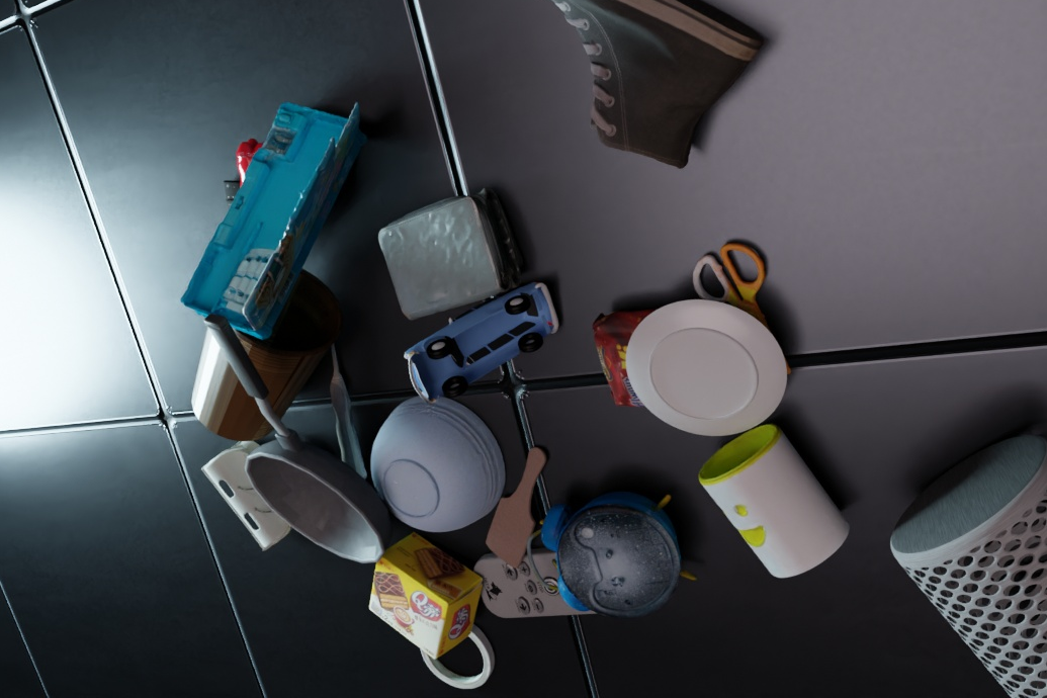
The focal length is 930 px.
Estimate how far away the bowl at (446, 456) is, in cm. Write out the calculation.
Opposite edges: (370, 464), (504, 464)
Physical span across the view: about 14.1 cm
Apparent span = 504 - 370 = 134 px
Depth = focal length * physical span / apparent span = 930 * 14.1 / 134 = 97.9 cm
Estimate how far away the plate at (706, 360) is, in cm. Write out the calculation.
Opposite edges: (625, 368), (787, 368)
Physical span across the view: about 13.7 cm
Apparent span = 787 - 625 = 162 px
Depth = focal length * physical span / apparent span = 930 * 13.7 / 162 = 78.6 cm
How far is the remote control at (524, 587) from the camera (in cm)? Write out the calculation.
Opposite edges: (475, 565), (589, 613)
Physical span across the view: about 13.1 cm
Apparent span = sqrt((589 - 475)^2 + (613 - 565)^2) = 124 px
Depth = focal length * physical span / apparent span = 930 * 13.1 / 124 = 98.2 cm
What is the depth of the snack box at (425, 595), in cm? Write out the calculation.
Opposite edges: (376, 562), (472, 627)
Physical span across the view: about 12.8 cm
Apparent span = sqrt((472 - 376)^2 + (627 - 562)^2) = 116 px
Depth = focal length * physical span / apparent span = 930 * 12.8 / 116 = 102.6 cm
